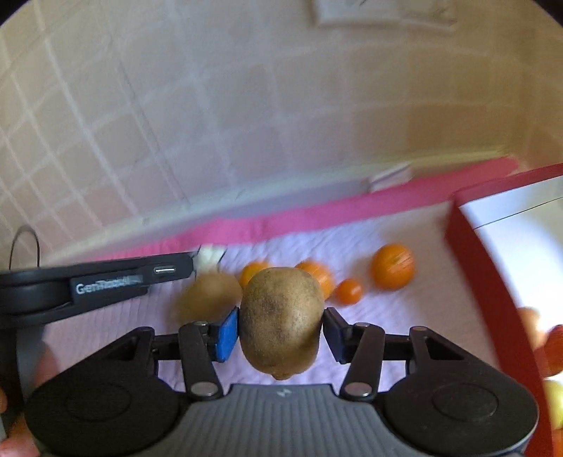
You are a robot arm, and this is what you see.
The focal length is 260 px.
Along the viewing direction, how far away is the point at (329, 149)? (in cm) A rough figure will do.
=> 30 centimetres
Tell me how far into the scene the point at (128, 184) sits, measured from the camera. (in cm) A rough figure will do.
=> 29 centimetres
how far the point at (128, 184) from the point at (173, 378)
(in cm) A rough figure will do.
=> 25 centimetres
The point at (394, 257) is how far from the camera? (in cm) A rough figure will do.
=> 20 centimetres
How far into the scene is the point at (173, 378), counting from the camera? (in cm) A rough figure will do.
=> 18 centimetres
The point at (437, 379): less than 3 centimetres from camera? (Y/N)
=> N
